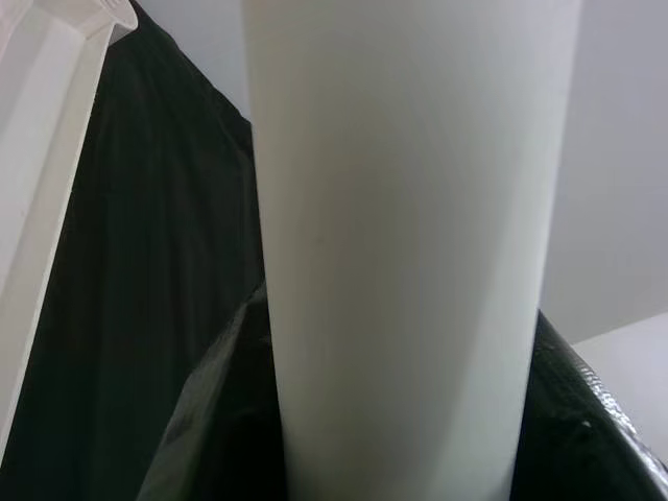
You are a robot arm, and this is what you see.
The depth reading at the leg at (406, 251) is 0.05 m.
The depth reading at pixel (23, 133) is 0.23 m.
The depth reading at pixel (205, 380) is 0.06 m.
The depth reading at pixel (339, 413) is 0.05 m.
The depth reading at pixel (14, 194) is 0.21 m.
